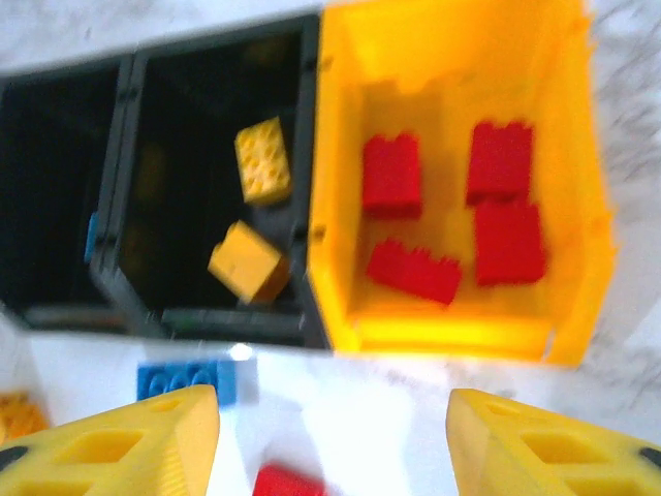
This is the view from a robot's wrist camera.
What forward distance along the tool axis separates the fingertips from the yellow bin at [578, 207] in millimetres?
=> 87 mm or so.
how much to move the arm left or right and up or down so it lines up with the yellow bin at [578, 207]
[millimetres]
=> It needs 99 mm right and 20 mm up.
